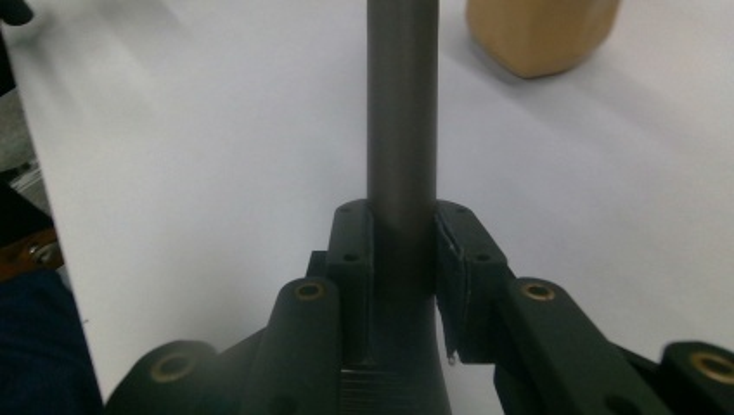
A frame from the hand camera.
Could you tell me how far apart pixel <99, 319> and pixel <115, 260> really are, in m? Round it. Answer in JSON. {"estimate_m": 0.03}
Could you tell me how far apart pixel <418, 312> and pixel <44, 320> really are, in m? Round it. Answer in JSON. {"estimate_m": 0.35}
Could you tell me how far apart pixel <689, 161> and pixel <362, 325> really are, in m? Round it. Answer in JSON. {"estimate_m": 0.21}
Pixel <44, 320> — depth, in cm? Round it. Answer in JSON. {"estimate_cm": 30}
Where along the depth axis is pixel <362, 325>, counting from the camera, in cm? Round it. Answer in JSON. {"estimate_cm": 7}
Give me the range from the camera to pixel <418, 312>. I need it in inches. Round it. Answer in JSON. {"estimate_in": 3}
